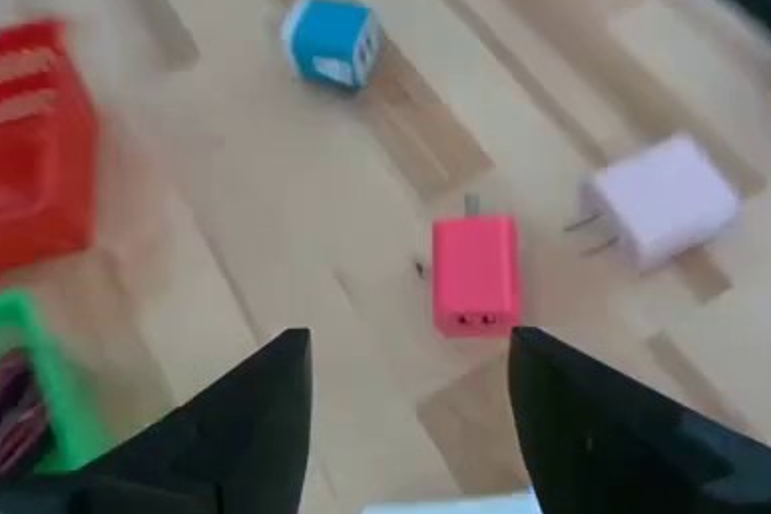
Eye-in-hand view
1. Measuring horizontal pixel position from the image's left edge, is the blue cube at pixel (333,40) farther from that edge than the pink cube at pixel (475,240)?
no
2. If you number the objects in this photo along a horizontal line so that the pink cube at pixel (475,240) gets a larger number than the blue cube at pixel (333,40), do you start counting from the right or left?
left
